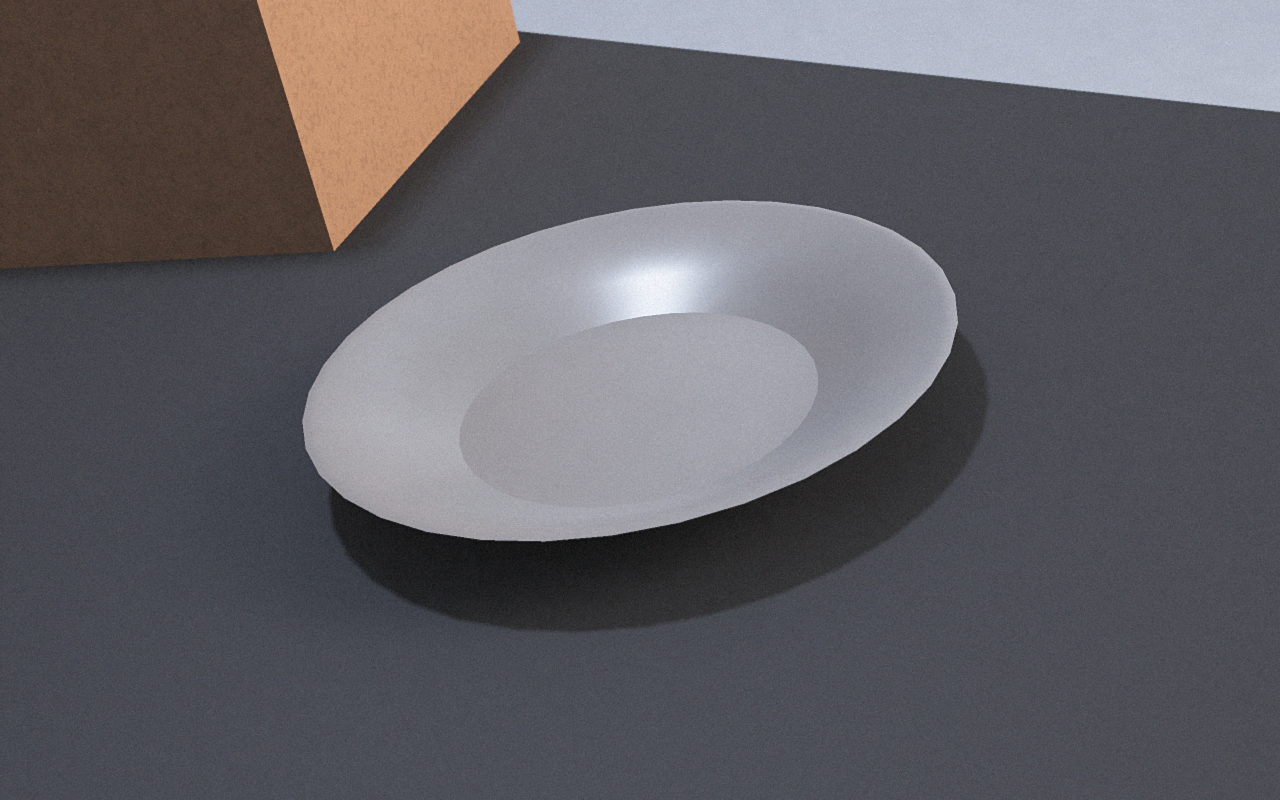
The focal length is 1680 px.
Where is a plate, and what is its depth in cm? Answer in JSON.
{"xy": [630, 370], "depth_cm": 45.5}
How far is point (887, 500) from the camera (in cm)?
38.8
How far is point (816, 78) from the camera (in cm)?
63.0
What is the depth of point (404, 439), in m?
0.43
